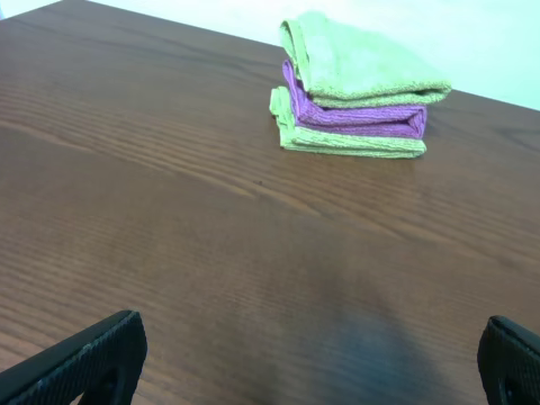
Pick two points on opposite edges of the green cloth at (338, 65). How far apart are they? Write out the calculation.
Physical size ≈ 16.6 cm
Edges: (282, 45), (438, 101)
Size in pixels = √((438 - 282)² + (101 - 45)²) = 166 px
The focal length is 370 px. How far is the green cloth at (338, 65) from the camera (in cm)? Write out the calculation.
Distance = focal length × physical size / size in pixels = 370 × 16.6 / 166 = 37.0 cm
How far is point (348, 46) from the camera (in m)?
0.374
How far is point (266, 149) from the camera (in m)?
0.384
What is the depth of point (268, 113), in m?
0.435
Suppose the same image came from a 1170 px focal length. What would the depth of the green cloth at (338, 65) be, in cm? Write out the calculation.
Distance = focal length × physical size / size in pixels = 1170 × 16.6 / 166 = 117.0 cm
